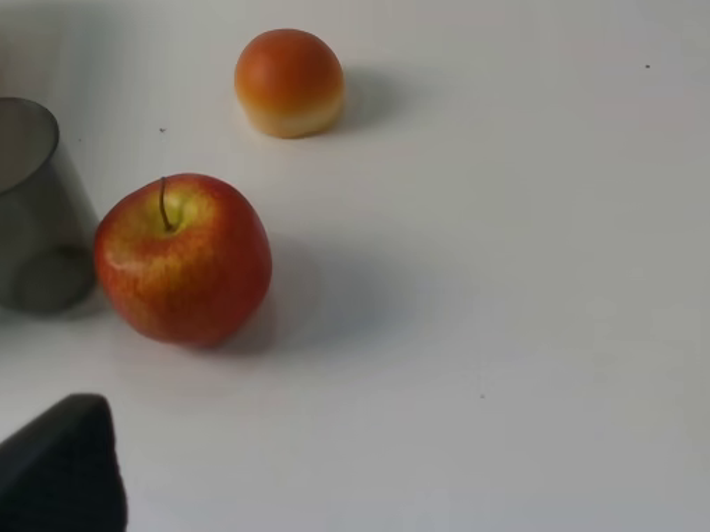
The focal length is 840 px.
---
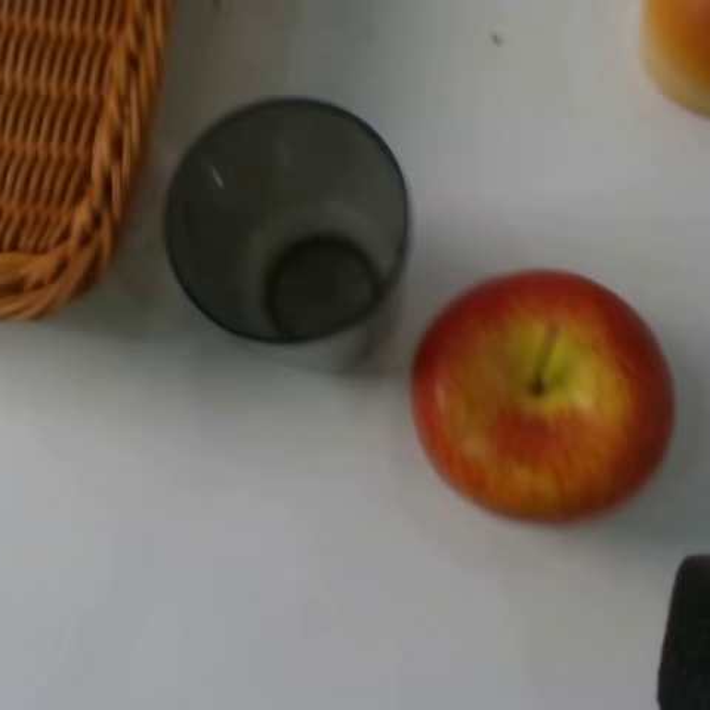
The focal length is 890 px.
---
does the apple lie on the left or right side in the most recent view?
Right
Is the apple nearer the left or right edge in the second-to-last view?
Left
